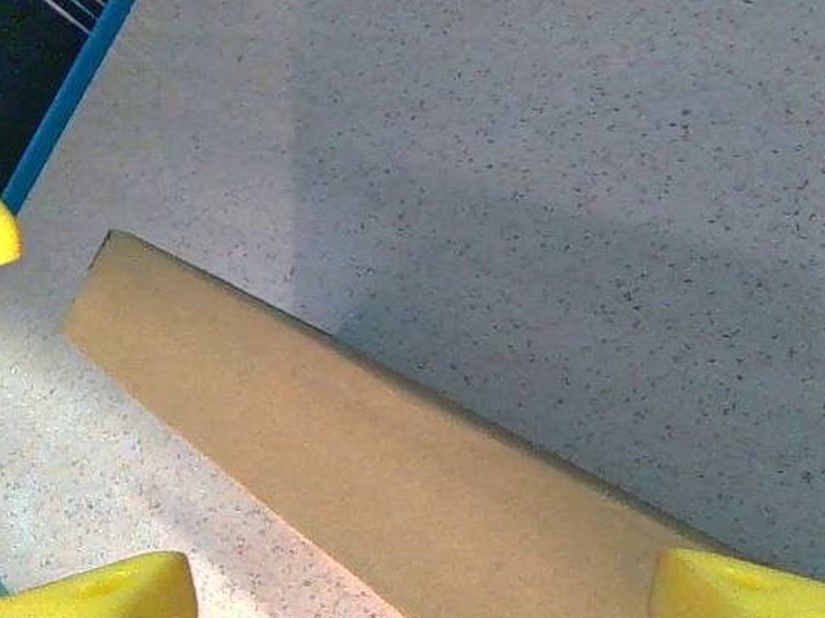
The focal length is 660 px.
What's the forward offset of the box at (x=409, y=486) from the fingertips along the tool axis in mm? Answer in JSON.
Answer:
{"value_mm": 64}
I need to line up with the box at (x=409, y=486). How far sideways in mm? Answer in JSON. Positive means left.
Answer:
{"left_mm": 2}
